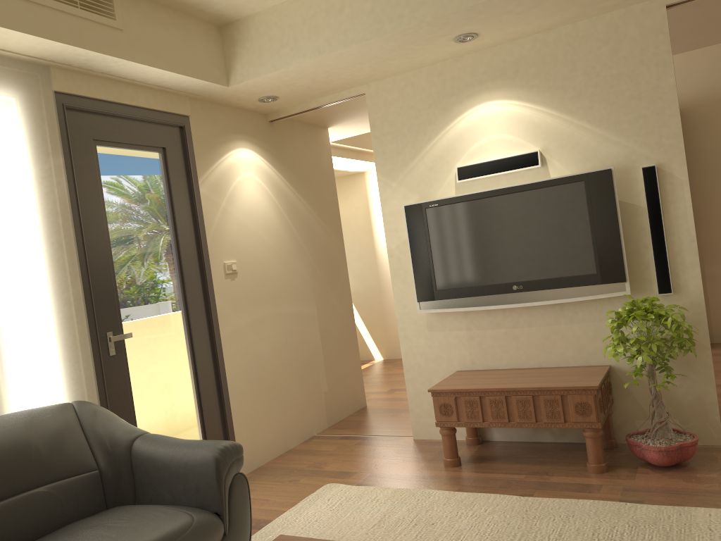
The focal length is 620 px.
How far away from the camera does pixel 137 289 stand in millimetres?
3731

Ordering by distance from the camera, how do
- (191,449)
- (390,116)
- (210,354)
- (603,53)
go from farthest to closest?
1. (390,116)
2. (210,354)
3. (603,53)
4. (191,449)

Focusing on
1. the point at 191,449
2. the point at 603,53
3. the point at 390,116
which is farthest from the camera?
the point at 390,116

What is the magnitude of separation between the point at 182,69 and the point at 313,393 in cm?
268

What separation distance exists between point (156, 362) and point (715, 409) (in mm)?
3301

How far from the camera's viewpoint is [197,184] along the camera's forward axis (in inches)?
165

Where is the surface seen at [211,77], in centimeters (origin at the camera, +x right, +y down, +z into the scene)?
(-95, -123, 399)

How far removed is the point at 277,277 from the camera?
485 cm

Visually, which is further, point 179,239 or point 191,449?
point 179,239

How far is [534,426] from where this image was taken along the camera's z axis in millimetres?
3593

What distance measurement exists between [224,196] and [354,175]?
4.04 meters

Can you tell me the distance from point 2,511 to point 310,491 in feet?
5.94

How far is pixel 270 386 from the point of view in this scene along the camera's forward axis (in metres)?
4.62

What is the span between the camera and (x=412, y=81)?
4.34 meters

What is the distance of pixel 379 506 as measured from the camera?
134 inches

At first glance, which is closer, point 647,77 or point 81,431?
point 81,431

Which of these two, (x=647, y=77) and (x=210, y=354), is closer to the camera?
(x=647, y=77)

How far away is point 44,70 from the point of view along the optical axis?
3.27 metres

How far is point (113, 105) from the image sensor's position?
3662mm

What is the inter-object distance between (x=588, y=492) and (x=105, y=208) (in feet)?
10.1

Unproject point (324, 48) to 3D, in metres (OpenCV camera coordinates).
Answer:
(-0.22, -1.34, 3.76)

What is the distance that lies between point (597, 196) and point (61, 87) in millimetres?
3081

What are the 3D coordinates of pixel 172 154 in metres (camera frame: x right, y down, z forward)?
(-1.22, -0.75, 4.05)
